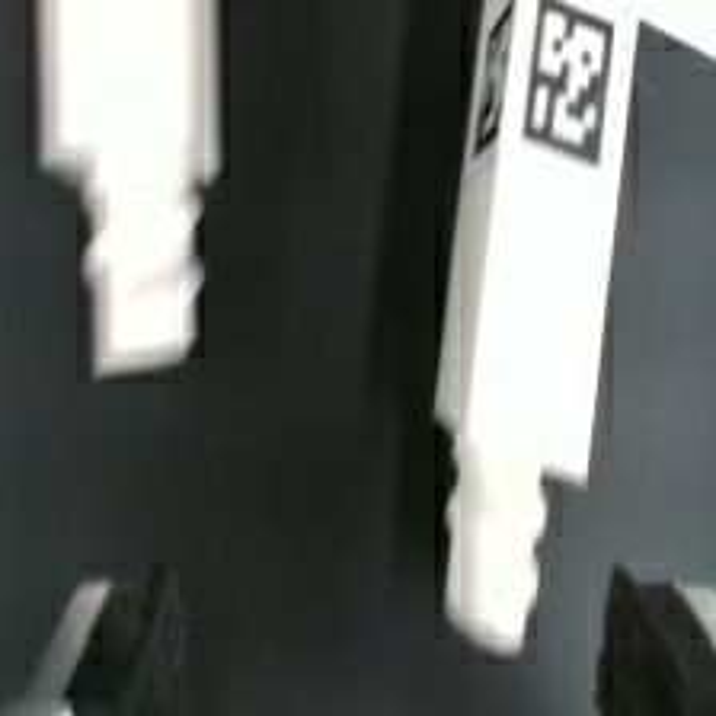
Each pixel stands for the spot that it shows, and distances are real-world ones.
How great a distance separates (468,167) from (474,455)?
0.152 feet

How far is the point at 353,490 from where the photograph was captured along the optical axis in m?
0.14

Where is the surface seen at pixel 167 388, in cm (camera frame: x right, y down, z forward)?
(-5.4, 0.6, 13.9)

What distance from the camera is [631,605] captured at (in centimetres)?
7.7

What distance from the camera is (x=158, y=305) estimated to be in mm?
121

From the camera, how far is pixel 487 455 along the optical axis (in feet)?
0.41

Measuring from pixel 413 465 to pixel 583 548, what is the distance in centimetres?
5.3

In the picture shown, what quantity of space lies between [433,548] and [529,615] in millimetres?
31

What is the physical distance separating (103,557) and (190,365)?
3.7 cm

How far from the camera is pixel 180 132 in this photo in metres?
0.12

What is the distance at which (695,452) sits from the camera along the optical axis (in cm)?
15.4

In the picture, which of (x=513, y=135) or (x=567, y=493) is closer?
(x=513, y=135)

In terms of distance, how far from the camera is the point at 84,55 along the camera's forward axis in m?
0.12

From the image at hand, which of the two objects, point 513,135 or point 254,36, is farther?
point 254,36

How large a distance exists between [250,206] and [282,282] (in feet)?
0.05

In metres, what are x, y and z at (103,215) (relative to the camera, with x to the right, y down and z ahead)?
(-0.061, -0.018, 0.120)

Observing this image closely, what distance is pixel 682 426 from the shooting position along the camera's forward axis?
15.3 cm

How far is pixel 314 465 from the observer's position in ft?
0.47

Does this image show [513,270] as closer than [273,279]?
Yes

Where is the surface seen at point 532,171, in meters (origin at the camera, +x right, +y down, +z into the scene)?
(0.040, -0.024, 0.119)

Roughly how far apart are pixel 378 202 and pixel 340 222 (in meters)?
0.01
